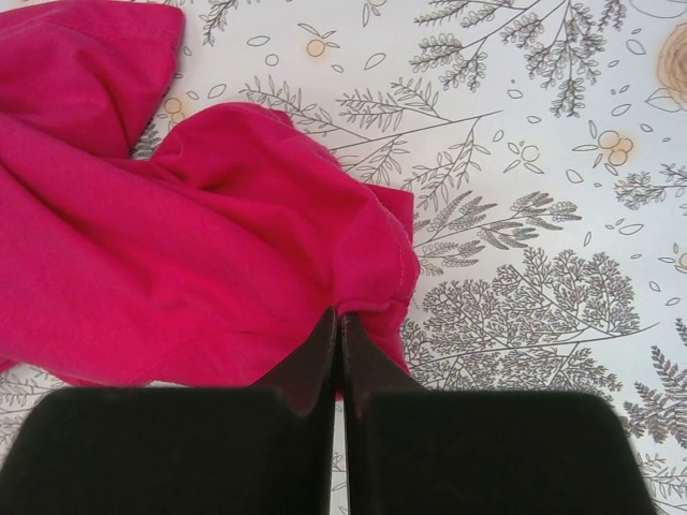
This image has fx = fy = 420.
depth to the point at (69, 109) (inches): 8
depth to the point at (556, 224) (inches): 8
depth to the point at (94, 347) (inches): 8
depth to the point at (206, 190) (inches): 8
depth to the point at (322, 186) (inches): 7
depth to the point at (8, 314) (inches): 8
